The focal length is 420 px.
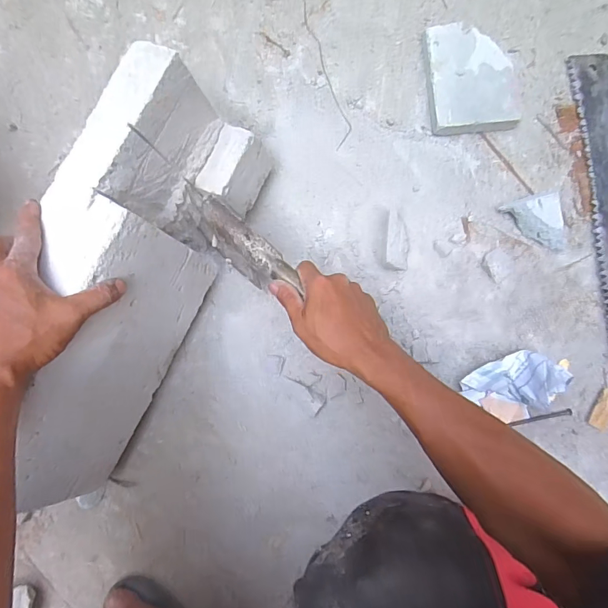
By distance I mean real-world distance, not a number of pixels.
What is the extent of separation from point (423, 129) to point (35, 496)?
664mm

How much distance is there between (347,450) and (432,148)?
0.445 m

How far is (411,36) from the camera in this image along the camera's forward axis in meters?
0.630

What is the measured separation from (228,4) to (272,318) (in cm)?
48.5

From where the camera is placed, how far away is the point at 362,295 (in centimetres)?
45.4

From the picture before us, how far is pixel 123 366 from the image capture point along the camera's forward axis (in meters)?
0.483

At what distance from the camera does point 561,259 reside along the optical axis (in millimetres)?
592

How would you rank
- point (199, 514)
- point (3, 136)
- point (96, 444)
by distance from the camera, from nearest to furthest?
point (96, 444) → point (199, 514) → point (3, 136)

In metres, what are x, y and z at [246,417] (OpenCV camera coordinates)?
(-0.079, 0.154, 0.576)

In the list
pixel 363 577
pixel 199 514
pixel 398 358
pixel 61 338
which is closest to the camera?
pixel 363 577

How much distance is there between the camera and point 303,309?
0.440 m

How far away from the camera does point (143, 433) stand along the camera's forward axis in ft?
1.878

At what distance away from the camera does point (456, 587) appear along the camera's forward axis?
0.192 m

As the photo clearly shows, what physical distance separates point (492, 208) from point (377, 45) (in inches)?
11.76

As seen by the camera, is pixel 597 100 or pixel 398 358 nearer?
pixel 398 358

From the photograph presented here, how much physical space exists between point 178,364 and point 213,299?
103 millimetres

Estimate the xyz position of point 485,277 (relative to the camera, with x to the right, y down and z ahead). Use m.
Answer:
(0.251, -0.037, 0.584)

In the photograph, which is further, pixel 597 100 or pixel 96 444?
pixel 597 100

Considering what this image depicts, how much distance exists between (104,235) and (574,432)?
62.3 cm

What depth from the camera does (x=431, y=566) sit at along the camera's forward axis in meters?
0.198

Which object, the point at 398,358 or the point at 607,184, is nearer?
the point at 398,358

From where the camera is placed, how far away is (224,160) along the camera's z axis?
1.709ft

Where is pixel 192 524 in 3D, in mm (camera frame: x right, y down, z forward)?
(-148, 291, 558)
